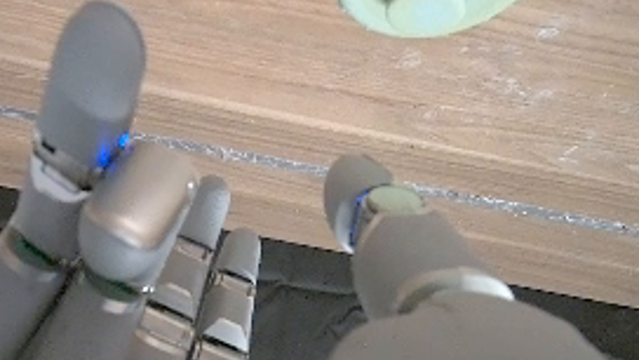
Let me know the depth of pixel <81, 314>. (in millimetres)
85
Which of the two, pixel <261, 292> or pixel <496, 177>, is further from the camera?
pixel <261, 292>
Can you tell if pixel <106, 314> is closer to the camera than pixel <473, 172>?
Yes
